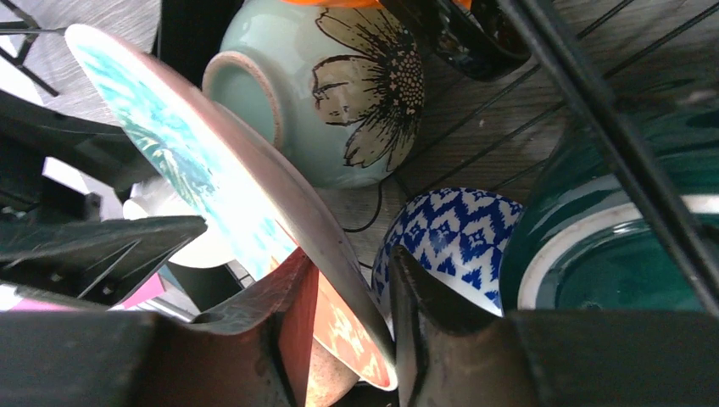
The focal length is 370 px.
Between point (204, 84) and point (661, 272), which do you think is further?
point (204, 84)

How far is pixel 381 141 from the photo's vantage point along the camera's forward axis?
0.173 m

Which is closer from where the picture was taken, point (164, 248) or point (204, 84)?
point (204, 84)

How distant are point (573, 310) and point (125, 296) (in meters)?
0.260

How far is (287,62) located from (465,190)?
10.1 cm

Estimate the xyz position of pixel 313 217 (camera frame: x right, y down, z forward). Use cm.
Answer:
(-1.5, 0.4, 11.2)

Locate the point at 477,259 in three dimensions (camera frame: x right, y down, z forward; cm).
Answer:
(4.9, 2.3, 15.5)

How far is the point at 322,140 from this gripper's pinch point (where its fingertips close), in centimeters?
4.9

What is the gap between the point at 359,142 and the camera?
0.549 ft

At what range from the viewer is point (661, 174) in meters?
0.061

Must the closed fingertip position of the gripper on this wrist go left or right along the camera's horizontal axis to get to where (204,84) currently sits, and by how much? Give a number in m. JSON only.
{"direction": "left", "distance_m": 0.070}

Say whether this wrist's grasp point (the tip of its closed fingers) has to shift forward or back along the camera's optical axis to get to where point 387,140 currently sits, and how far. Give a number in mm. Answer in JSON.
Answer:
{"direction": "forward", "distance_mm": 25}

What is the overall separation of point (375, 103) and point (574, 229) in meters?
0.105

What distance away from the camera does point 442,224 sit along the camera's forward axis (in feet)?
0.553

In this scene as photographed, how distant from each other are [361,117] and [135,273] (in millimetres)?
176

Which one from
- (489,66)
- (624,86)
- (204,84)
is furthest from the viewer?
(204,84)

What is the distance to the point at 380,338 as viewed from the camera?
11.5cm

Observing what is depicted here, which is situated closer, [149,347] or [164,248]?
[149,347]

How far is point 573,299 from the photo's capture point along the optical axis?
0.084 m

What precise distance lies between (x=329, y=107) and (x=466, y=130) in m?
0.071

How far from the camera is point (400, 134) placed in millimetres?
179

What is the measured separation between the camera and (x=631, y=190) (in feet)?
0.211

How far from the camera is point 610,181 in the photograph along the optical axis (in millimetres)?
74

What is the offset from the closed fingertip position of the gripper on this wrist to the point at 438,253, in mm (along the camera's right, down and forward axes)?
(37, 5, 13)

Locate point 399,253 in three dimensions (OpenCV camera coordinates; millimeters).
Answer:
(13, 16, 124)

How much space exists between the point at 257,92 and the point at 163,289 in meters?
0.591

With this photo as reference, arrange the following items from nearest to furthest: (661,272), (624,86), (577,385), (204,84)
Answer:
(577,385) → (661,272) → (624,86) → (204,84)
